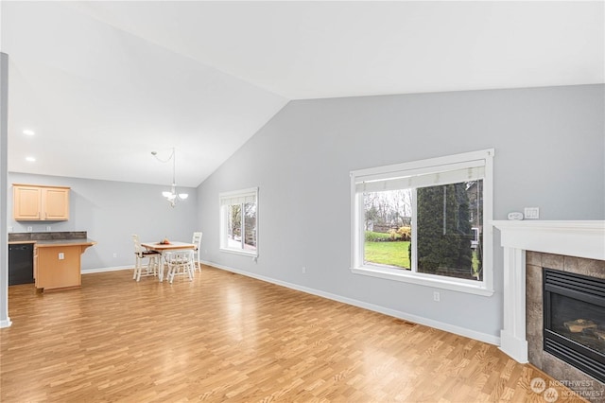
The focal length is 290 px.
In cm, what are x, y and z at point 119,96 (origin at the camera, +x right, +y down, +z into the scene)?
(-285, -163, 451)

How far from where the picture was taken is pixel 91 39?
3.36 meters

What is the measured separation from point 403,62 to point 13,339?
501 centimetres

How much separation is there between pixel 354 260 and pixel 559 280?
2.44 meters

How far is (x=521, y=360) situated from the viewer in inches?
105

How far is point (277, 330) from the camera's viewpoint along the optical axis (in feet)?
11.3

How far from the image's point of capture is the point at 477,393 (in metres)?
2.21

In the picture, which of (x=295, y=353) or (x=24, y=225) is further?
(x=24, y=225)

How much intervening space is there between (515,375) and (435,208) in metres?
1.87

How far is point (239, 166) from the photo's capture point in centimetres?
707

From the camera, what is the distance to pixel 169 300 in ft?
15.7

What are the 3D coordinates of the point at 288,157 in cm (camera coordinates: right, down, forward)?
(-27, -86, 566)

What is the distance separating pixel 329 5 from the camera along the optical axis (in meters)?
2.02

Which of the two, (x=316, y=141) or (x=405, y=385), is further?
(x=316, y=141)

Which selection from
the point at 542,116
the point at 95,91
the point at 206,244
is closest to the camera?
the point at 542,116

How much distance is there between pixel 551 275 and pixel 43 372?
177 inches

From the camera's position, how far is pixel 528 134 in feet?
9.53

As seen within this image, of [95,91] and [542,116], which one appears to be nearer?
[542,116]

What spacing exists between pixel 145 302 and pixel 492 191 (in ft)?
16.9

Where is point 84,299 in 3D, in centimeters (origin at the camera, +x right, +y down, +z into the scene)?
(-361, 162, 480)

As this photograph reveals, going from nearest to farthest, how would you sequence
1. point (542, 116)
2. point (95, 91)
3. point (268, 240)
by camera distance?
point (542, 116)
point (95, 91)
point (268, 240)

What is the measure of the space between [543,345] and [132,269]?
8387mm

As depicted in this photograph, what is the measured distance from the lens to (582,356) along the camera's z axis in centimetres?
226
